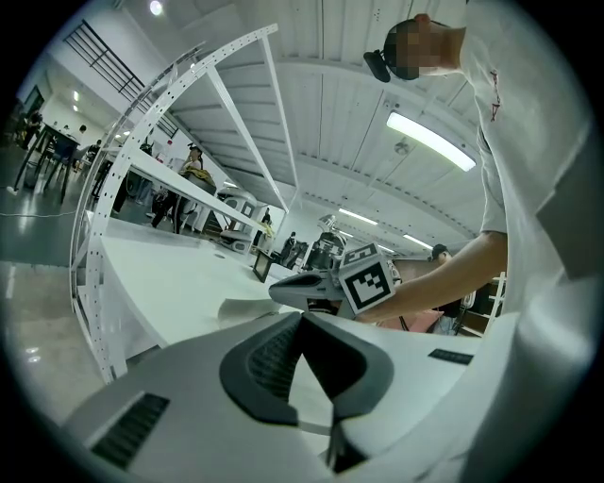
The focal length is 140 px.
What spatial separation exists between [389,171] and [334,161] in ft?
3.467

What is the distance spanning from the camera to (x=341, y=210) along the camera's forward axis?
13.181 feet

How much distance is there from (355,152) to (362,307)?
2.666 metres

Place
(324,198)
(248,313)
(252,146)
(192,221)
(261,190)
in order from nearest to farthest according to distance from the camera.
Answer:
(248,313) < (252,146) < (261,190) < (192,221) < (324,198)

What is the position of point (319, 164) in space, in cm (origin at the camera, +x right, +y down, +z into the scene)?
(37.0, -152.5, 267.0)

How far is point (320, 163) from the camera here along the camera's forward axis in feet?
8.754

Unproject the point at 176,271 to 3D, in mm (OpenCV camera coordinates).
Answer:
(-339, 85, 308)

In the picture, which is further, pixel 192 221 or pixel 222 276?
pixel 192 221

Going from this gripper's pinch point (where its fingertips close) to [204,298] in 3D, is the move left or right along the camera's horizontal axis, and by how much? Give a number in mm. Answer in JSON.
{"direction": "left", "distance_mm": 226}

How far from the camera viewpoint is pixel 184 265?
369mm

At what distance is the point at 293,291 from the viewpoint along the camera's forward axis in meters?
0.208

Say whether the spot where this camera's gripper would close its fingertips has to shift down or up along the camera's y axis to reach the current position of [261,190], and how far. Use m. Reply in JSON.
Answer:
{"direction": "up", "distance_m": 0.605}

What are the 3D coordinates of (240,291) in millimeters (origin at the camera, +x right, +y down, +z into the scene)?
(-184, 158, 398)

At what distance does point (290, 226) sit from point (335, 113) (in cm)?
333.7

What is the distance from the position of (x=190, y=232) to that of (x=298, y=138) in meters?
3.111

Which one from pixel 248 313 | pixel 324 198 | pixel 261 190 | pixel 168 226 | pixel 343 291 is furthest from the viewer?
pixel 324 198

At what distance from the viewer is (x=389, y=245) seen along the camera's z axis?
14.726 ft

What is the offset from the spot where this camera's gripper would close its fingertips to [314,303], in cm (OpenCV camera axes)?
(1.2, 4.0, 8.9)

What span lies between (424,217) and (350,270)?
4.099 metres

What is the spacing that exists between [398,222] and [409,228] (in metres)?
0.487

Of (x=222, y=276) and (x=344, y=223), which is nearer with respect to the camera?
(x=222, y=276)

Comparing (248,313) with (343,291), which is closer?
(343,291)

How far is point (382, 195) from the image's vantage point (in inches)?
116.18

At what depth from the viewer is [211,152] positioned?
0.991m

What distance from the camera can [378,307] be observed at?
8.24 inches

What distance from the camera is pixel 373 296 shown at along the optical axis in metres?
0.166

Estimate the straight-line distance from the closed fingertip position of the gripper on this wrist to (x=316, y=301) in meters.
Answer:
0.096
